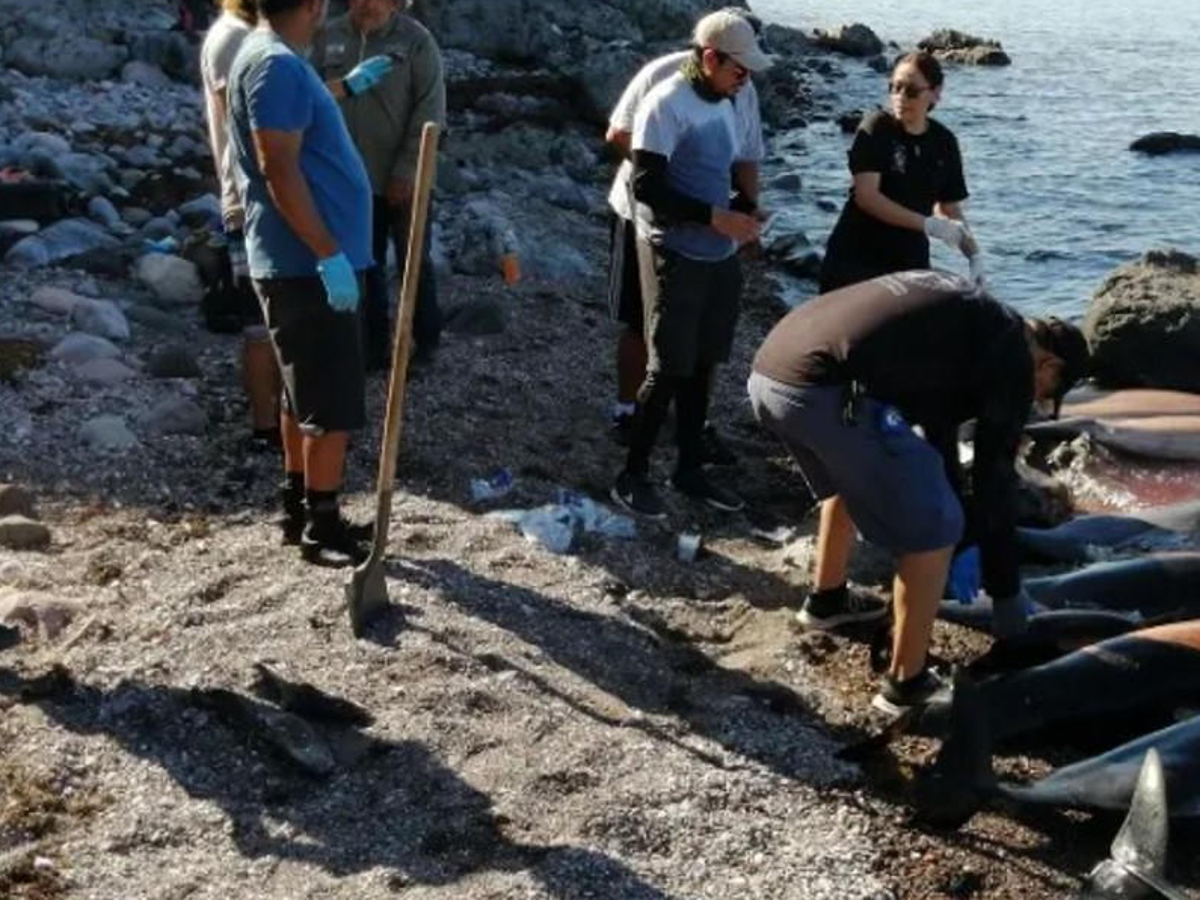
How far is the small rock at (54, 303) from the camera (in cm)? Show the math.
Endpoints: (30, 293), (76, 305)
Real size ≈ 27.6 cm
Size in pixels = √((76 − 30)² + (305 − 293)²) = 48 px
Focal length ≈ 1470 px
Depth = focal length × real size / size in pixels = 1470 × 27.6 / 48 = 845.2 cm
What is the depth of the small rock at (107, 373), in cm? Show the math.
Endpoints: (71, 370), (135, 373)
Real size ≈ 33.6 cm
Size in pixels = √((135 − 71)² + (373 − 370)²) = 64 px
Depth = focal length × real size / size in pixels = 1470 × 33.6 / 64 = 771.8 cm
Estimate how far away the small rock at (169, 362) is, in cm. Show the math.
Endpoints: (145, 367), (199, 367)
Real size ≈ 29.3 cm
Size in pixels = 199 − 145 = 54 px
Depth = focal length × real size / size in pixels = 1470 × 29.3 / 54 = 797.6 cm
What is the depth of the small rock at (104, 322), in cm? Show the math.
Endpoints: (72, 311), (130, 331)
Real size ≈ 34.9 cm
Size in pixels = √((130 − 72)² + (331 − 311)²) = 61 px
Depth = focal length × real size / size in pixels = 1470 × 34.9 / 61 = 841.0 cm
